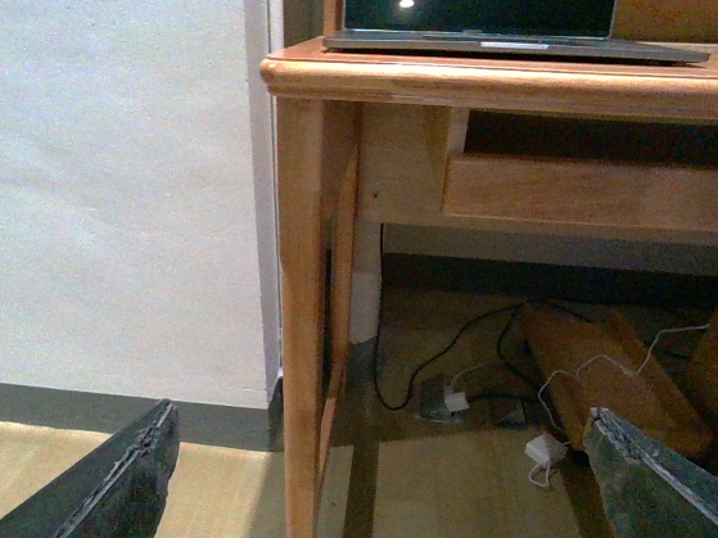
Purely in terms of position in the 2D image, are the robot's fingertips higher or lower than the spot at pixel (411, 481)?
higher

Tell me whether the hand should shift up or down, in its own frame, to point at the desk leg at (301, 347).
down

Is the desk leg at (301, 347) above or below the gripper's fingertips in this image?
above

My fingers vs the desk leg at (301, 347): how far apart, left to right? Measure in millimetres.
43 mm to the left

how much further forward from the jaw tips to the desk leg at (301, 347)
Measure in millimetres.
357 mm

